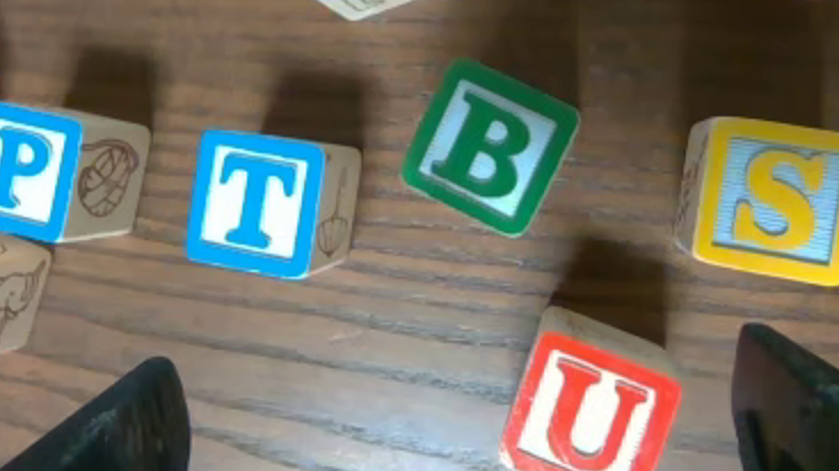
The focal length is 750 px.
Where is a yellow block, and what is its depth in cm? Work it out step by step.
Position in the image: (780, 170)
Edge pixels: (768, 276), (791, 127)
Apparent size = sqrt((791 - 768)^2 + (276 - 127)^2) = 151 px
Real size ≈ 3.0 cm
Distance from the camera = focal length * real size / apparent size = 750 * 3.0 / 151 = 14.9 cm
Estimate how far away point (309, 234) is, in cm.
16.4
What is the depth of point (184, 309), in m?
0.201
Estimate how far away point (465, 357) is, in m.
0.186
